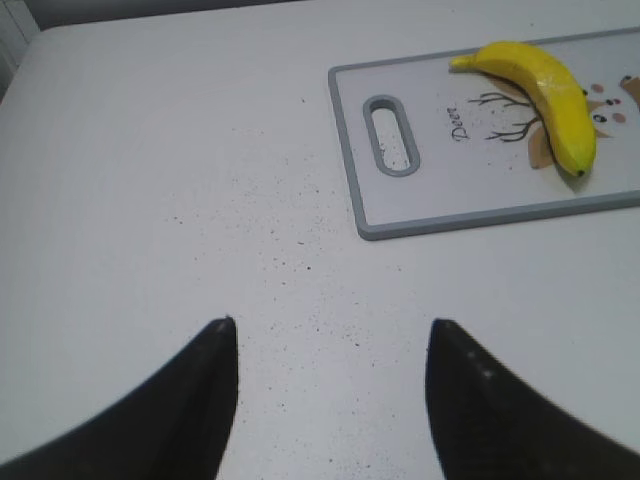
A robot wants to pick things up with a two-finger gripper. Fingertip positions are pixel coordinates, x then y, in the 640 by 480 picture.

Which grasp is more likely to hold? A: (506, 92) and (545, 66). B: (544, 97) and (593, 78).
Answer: A

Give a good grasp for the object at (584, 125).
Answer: [[509, 104], [597, 109]]

